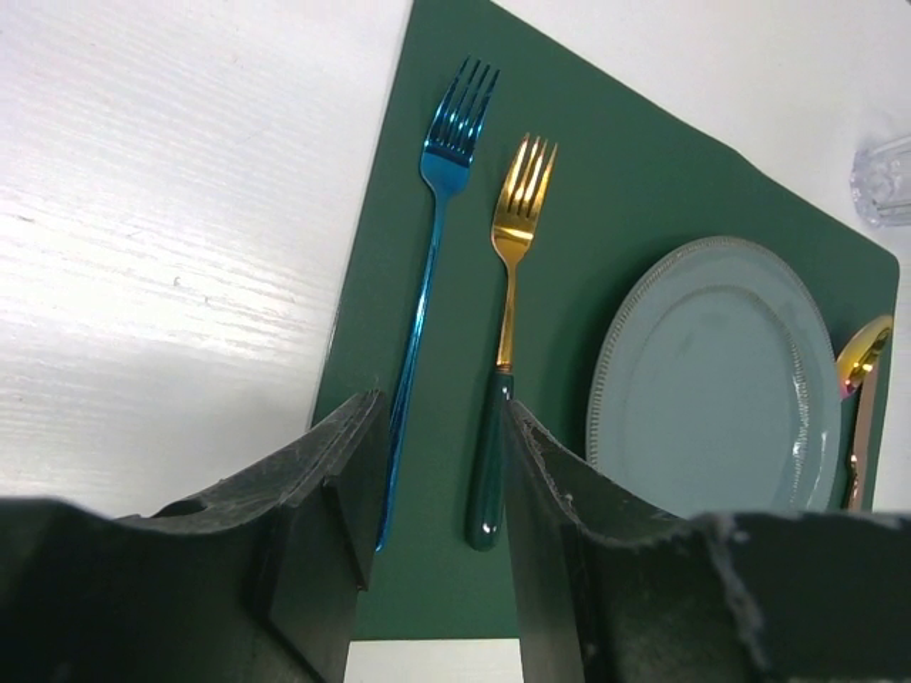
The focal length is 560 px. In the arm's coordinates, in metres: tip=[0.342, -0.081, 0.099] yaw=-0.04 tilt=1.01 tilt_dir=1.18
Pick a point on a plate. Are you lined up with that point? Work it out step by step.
Plate: at (716, 404)
Spot straight below the gripper: (344, 391)
Gap right in the image ≈ 0.228 m
Gap up in the image ≈ -0.012 m
Image right, in the arm's axes = (cos(yaw), sin(yaw)) = (cos(-0.04), sin(-0.04)) = (0.999, -0.040)
Image up, in the arm's axes = (-sin(yaw), cos(yaw)) = (0.040, 0.999)
Move = gap right * image right + gap up * image up = 0.228 * (0.999, -0.040) + (-0.012) * (0.040, 0.999) = (0.227, -0.021) m
Target = tip + move = (0.342, -0.081) + (0.227, -0.021) = (0.569, -0.102) m
Length of the move = sqrt(0.227^2 + (-0.021)^2) = 0.228 m
Lined up (within 0.02 m)? 0.228 >= 0.02, so no
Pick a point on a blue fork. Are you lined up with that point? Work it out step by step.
Blue fork: at (457, 124)
Spot straight below the gripper: (344, 391)
Gap right in the image ≈ 0.048 m
Gap up in the image ≈ 0.119 m
Image right, in the arm's axes = (cos(yaw), sin(yaw)) = (cos(-0.04), sin(-0.04)) = (0.999, -0.040)
Image up, in the arm's axes = (-sin(yaw), cos(yaw)) = (0.040, 0.999)
Move = gap right * image right + gap up * image up = 0.048 * (0.999, -0.040) + 0.119 * (0.040, 0.999) = (0.053, 0.117) m
Target = tip + move = (0.342, -0.081) + (0.053, 0.117) = (0.395, 0.036) m
Length of the move = sqrt(0.053^2 + 0.117^2) = 0.128 m
Lined up (within 0.02 m)? 0.128 >= 0.02, so no
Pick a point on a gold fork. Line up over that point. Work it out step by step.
Gold fork: at (517, 212)
Spot straight below the gripper: (344, 391)
Gap right in the image ≈ 0.083 m
Gap up in the image ≈ 0.084 m
Image right, in the arm's axes = (cos(yaw), sin(yaw)) = (cos(-0.04), sin(-0.04)) = (0.999, -0.040)
Image up, in the arm's axes = (-sin(yaw), cos(yaw)) = (0.040, 0.999)
Move = gap right * image right + gap up * image up = 0.083 * (0.999, -0.040) + 0.084 * (0.040, 0.999) = (0.086, 0.081) m
Target = tip + move = (0.342, -0.081) + (0.086, 0.081) = (0.428, 0.000) m
Length of the move = sqrt(0.086^2 + 0.081^2) = 0.118 m
Lined up already (within 0.02 m)? 0.118 >= 0.02, so no
